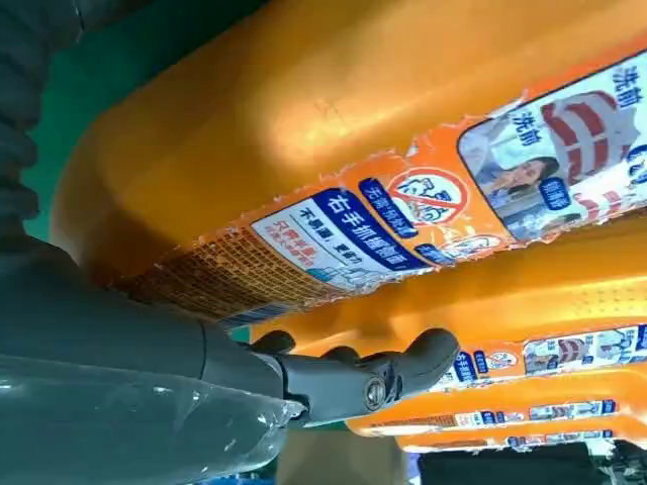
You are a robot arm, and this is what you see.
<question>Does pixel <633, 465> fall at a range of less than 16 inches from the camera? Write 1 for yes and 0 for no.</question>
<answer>0</answer>
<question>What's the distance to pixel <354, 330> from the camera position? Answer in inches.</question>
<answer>7.8 inches</answer>
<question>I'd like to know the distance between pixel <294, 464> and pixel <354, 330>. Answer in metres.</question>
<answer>0.620 metres</answer>
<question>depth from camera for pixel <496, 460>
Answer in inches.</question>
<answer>25.4 inches</answer>
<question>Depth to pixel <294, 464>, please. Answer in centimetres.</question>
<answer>72.0 centimetres</answer>
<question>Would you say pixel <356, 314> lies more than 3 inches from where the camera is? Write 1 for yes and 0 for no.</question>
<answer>1</answer>
